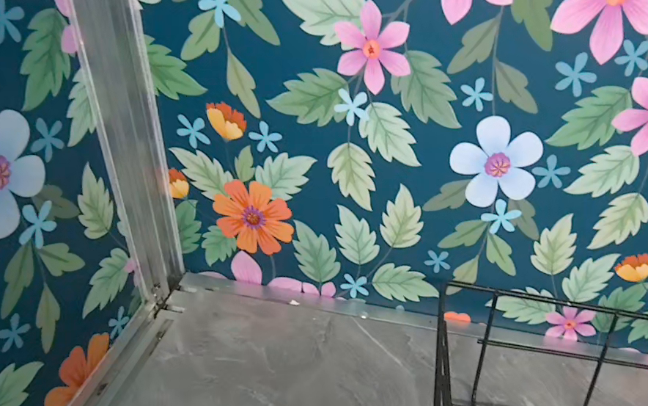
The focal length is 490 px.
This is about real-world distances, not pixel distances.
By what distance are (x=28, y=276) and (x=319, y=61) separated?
0.294 meters

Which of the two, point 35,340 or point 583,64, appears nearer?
point 583,64

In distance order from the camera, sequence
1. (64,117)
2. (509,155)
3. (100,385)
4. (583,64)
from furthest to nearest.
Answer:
(100,385) > (64,117) > (509,155) > (583,64)

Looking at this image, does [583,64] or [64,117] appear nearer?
[583,64]

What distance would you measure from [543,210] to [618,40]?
16.2 centimetres

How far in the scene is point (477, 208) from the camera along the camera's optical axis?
1.595 ft

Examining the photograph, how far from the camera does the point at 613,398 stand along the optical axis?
444 mm

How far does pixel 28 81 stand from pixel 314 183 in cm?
23.7

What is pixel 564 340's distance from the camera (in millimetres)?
522

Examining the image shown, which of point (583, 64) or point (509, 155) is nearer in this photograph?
point (583, 64)

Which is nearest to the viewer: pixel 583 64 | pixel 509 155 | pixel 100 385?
pixel 583 64

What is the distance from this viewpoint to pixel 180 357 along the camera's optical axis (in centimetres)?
50.2

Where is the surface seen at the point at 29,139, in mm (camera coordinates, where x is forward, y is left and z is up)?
(449, 223, 43)

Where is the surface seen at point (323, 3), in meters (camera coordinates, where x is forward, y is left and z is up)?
(0.435, -0.005, 0.154)

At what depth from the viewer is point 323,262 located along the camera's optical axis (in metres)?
0.569

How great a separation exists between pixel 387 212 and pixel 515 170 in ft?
0.454

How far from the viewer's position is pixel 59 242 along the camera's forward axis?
19.36 inches

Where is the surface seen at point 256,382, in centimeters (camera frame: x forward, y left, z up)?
(47.4, 5.9, -16.0)

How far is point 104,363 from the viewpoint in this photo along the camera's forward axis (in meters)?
0.554

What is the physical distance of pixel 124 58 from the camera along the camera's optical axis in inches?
19.21

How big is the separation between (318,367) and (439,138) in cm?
24.1

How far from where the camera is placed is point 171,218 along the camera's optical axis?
595 millimetres

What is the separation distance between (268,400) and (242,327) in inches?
3.66
